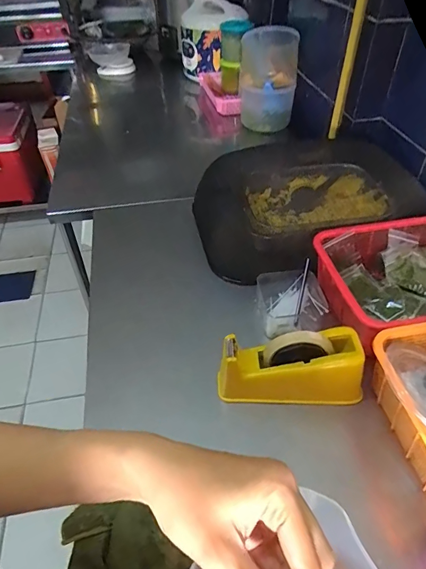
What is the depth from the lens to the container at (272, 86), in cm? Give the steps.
Opposite edges: (271, 25), (266, 133)
Real size across the line of sight ~ 31.7 cm
Size in pixels = sqrt((271 - 266)**2 + (133 - 25)**2) = 108 px
Focal length ~ 400 px
Depth = focal length * real size / size in pixels = 400 * 31.7 / 108 = 117.4 cm
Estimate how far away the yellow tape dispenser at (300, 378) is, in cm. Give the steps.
Opposite edges: (219, 365), (364, 365)
Real size across the line of sight ~ 20.3 cm
Size in pixels = 364 - 219 = 145 px
Depth = focal length * real size / size in pixels = 400 * 20.3 / 145 = 56.0 cm
